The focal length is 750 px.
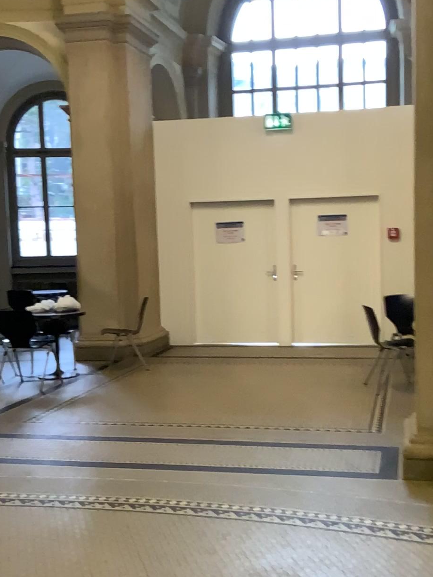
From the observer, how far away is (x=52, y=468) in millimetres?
4919

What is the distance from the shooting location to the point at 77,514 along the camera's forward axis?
13.8 ft

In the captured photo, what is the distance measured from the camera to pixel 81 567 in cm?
352

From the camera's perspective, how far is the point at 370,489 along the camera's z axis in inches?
172

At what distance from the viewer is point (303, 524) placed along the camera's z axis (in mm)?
3866

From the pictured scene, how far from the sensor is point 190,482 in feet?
15.0
